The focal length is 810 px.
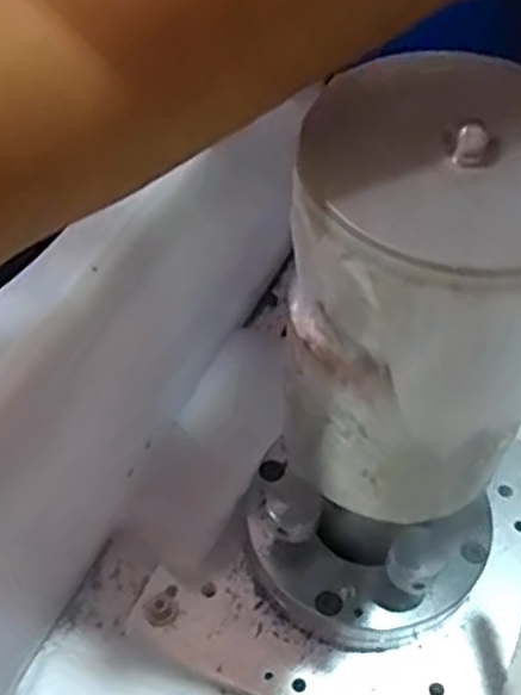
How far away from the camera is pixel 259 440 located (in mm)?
480

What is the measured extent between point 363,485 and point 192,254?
0.198 m

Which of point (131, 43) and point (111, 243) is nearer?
point (131, 43)

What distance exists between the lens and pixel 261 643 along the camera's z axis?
442mm

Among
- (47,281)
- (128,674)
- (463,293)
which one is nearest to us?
(463,293)

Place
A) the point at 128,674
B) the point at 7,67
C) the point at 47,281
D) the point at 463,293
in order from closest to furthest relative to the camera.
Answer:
1. the point at 7,67
2. the point at 463,293
3. the point at 47,281
4. the point at 128,674

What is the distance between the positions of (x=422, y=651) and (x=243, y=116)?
316mm

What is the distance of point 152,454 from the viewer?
507 millimetres

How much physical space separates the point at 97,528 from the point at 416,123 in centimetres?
30.1

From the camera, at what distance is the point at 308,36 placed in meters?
0.249

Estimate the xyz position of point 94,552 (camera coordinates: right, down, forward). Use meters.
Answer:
(-0.098, 0.122, 0.474)

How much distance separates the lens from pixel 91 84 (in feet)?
0.703

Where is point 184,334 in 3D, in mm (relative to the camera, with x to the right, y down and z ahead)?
(-46, -7, 505)

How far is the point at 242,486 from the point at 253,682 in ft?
0.364

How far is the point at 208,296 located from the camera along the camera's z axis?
0.516 metres

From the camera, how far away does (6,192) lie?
221 millimetres

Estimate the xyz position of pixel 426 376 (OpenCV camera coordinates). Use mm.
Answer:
(55, 10, 265)

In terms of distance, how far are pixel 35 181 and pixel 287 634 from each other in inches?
12.23

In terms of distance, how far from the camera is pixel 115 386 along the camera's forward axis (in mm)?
438

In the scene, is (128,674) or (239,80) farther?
(128,674)

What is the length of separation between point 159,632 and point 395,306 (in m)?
0.275

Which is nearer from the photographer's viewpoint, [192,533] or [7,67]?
[7,67]

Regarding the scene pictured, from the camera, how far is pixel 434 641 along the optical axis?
443 millimetres
